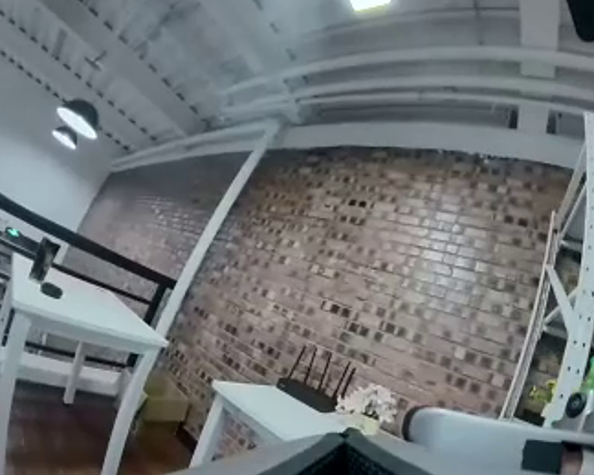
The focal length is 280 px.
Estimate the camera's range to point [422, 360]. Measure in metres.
0.96
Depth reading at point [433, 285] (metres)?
1.15
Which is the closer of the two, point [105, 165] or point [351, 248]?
point [351, 248]
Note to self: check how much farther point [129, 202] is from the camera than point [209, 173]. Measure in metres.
0.64
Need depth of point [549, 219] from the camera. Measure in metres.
1.04
